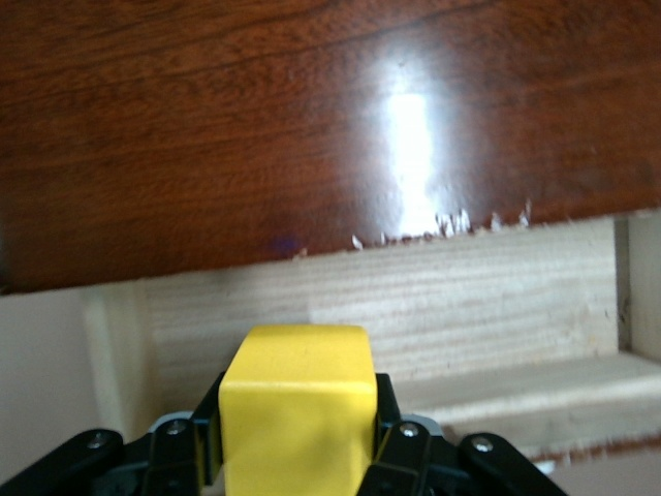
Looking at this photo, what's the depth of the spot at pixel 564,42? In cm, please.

15.1 centimeters

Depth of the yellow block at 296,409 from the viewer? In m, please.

0.124 meters

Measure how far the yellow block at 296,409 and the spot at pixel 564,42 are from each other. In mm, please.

165 millimeters

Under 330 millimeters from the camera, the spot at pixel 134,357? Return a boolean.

true

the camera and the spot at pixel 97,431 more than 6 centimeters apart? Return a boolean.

true

